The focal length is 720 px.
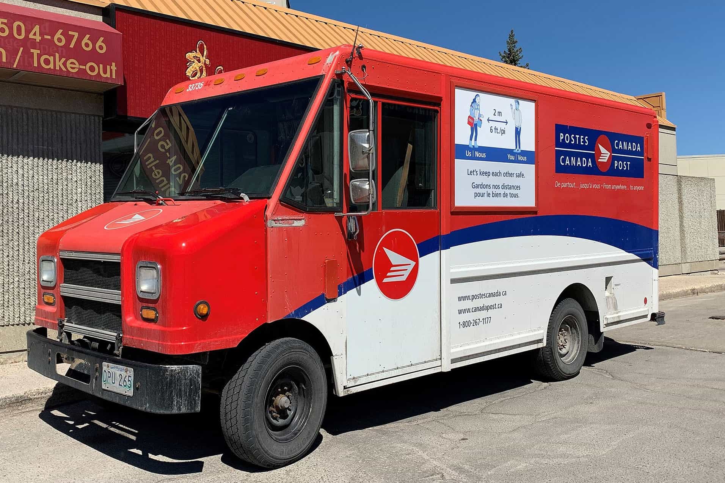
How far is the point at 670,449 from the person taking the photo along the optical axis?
5367mm

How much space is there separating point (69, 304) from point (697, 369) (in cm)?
673

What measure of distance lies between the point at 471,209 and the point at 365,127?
57.4 inches

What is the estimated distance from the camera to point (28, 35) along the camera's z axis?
301 inches

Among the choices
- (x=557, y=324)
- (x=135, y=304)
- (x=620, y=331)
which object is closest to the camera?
(x=135, y=304)

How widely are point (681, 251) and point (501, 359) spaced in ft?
42.3

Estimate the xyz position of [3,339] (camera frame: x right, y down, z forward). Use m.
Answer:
(-4.02, 1.09, 8.03)

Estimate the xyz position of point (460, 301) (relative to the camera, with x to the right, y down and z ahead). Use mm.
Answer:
(865, 527, 6332)

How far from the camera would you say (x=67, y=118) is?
8609 mm

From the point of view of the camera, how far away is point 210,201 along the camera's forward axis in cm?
523

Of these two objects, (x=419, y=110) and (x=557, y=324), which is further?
(x=557, y=324)

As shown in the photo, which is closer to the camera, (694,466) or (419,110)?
(694,466)

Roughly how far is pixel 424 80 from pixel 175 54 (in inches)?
178

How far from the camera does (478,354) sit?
259 inches

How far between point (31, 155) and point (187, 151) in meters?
3.43

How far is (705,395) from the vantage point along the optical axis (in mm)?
6957

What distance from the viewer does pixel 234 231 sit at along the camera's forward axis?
4.71 meters

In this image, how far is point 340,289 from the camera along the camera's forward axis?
539cm

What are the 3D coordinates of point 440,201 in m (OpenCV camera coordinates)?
(0.67, -0.34, 6.18)

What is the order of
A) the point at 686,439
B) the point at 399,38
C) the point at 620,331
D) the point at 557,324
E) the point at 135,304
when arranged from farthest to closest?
the point at 399,38, the point at 620,331, the point at 557,324, the point at 686,439, the point at 135,304

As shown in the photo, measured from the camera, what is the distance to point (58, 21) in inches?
311

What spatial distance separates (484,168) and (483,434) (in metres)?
2.38

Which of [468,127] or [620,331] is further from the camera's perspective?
[620,331]
